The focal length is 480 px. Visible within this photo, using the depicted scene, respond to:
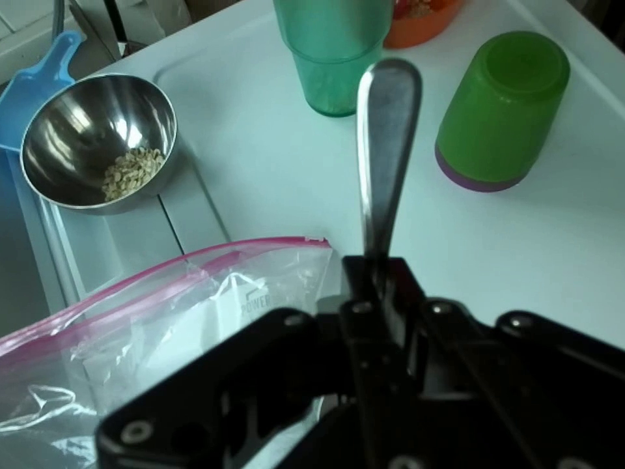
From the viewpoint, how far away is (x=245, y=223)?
392 millimetres

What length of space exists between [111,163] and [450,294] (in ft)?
0.984

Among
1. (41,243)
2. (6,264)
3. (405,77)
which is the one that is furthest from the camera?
(41,243)

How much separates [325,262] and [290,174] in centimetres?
9.3

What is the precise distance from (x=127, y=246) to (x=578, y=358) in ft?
1.171

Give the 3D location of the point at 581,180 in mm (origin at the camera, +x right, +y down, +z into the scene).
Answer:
(205, -41, 378)

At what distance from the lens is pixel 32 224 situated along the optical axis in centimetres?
39.3

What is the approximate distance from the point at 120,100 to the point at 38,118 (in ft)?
0.213

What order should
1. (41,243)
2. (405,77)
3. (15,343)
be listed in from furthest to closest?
(41,243)
(15,343)
(405,77)

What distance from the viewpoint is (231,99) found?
0.441m

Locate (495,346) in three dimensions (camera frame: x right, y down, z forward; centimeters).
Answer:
(3.9, 2.4, 10.6)

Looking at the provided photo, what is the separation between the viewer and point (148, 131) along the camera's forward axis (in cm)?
40.6

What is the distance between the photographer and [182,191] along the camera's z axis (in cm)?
41.0

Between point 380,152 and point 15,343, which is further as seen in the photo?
point 15,343

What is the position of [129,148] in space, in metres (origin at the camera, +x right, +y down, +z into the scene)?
(-0.161, -0.075, 0.411)

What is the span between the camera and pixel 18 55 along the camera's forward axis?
22.70 inches

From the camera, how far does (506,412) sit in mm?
85

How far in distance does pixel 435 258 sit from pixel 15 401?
11.74 inches

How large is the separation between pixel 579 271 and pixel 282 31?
273mm

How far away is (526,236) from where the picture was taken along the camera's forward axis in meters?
0.366

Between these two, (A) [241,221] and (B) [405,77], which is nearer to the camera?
(B) [405,77]

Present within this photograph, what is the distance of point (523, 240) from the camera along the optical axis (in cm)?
36.5

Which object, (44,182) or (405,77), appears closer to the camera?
(405,77)
